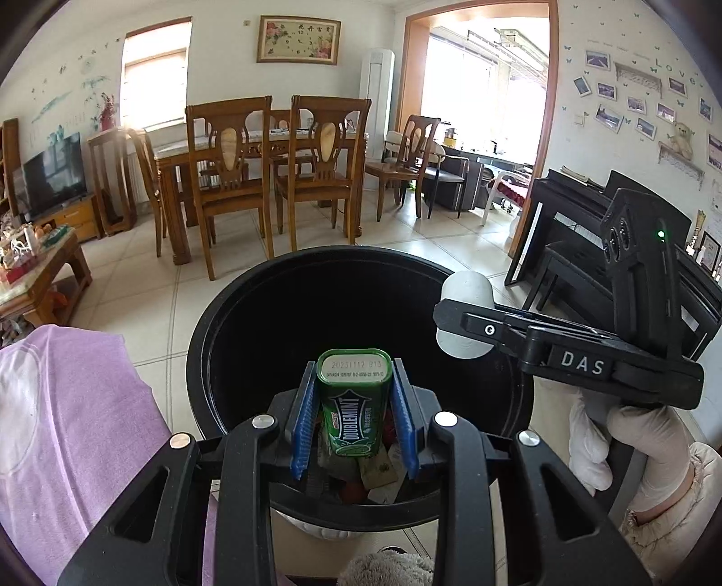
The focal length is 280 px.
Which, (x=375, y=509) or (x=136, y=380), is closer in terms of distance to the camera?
(x=375, y=509)

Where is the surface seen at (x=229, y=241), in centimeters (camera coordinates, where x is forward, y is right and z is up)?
(188.5, -92.6, 44.6)

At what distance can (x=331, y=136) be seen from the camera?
1314 mm

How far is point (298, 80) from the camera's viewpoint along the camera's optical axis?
7.946 ft

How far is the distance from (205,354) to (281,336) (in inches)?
4.36

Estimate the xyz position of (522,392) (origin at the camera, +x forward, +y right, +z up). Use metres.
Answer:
(0.174, 0.126, -0.068)

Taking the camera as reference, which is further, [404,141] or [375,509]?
[404,141]

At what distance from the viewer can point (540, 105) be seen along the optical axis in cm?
275.6

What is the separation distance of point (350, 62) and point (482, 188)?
2.273 metres

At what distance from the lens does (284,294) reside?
28.0 cm

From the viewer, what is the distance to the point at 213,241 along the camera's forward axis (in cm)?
186.1

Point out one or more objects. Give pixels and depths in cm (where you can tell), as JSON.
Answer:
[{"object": "purple cloth", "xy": [68, 428]}, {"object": "green gum tin", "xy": [354, 401], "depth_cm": 11.0}, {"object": "black bin", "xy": [316, 289], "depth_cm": 30.4}]

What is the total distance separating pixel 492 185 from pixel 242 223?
266.4 cm

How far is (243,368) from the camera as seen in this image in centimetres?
23.3

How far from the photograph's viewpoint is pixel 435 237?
2.275 meters

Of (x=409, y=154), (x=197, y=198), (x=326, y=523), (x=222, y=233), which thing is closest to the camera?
(x=326, y=523)

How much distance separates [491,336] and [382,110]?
134.40 inches

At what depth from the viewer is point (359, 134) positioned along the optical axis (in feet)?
4.420
